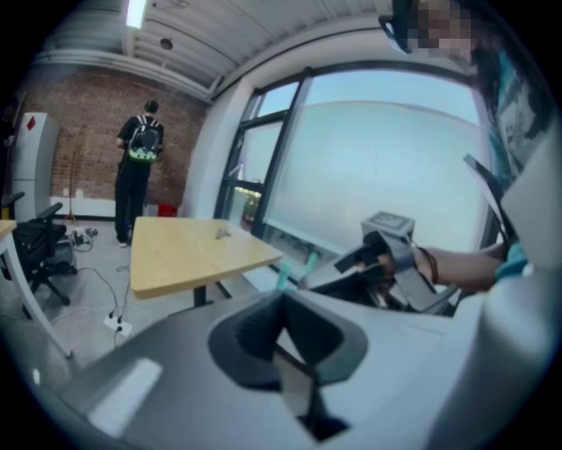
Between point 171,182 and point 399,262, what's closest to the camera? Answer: Point 399,262
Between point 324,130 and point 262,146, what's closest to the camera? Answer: Point 324,130
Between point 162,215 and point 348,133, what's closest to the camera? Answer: Point 348,133
